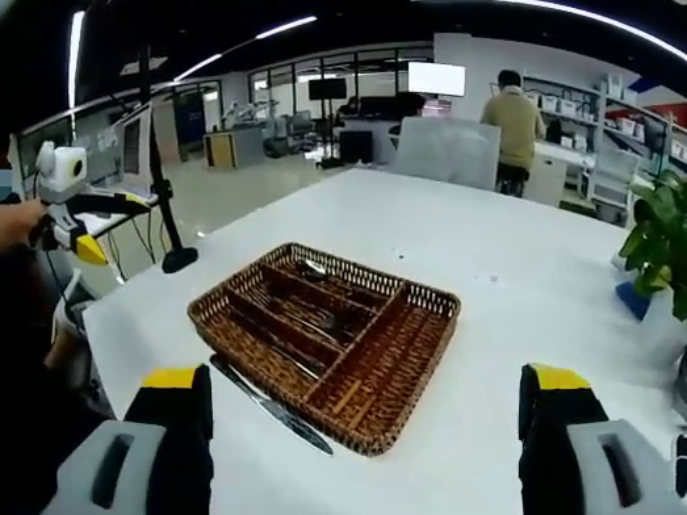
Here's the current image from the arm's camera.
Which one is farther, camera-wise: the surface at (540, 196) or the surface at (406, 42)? the surface at (406, 42)
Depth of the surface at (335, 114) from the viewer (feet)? 16.0 ft
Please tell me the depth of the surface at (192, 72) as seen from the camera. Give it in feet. 15.9 ft
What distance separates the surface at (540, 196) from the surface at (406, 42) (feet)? 14.5 ft
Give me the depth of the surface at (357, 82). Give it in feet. 16.5 ft
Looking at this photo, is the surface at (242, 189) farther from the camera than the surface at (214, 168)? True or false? false
